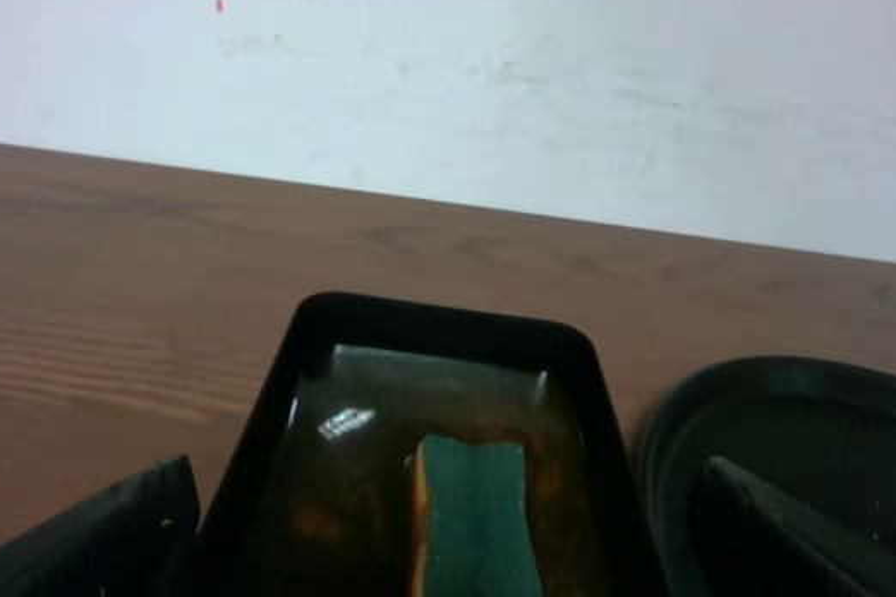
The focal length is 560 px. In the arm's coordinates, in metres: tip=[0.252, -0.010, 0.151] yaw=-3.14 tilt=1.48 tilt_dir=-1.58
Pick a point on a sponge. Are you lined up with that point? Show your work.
Sponge: at (474, 520)
Going straight down, the gripper lands: below the image
Gap right in the image ≈ 0.034 m
Gap up in the image ≈ 0.091 m
Image right, in the arm's axes = (cos(yaw), sin(yaw)) = (cos(-3.14), sin(-3.14)) = (-1.000, -0.002)
Image up, in the arm's axes = (-sin(yaw), cos(yaw)) = (0.002, -1.000)
Move = gap right · image right + gap up · image up = 0.034 · (-1.000, -0.002) + 0.091 · (0.002, -1.000) = (-0.034, -0.091) m
Goal = tip + move = (0.252, -0.010) + (-0.034, -0.091) = (0.218, -0.101) m
Length of the move = √((-0.034)² + (-0.091)²) = 0.097 m
Lined up (within 0.02 m)? 0.097 ≥ 0.02, so no
